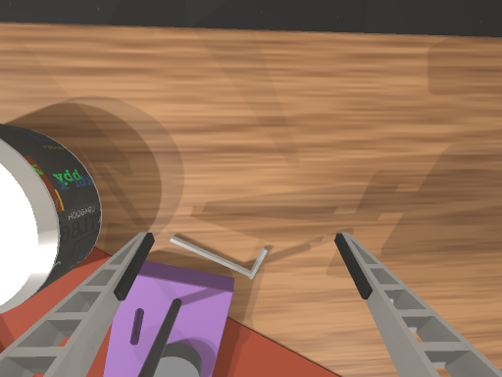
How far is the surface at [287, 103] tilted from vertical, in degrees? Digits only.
90
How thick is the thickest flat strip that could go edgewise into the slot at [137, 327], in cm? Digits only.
0.5
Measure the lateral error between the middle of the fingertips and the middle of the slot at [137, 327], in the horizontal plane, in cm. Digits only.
8.1
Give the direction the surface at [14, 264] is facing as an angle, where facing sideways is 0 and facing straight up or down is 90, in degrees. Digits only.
90
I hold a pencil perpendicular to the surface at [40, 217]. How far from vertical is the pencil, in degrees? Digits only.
44
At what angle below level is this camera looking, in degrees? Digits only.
81
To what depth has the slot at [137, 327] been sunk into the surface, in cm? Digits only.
0.7
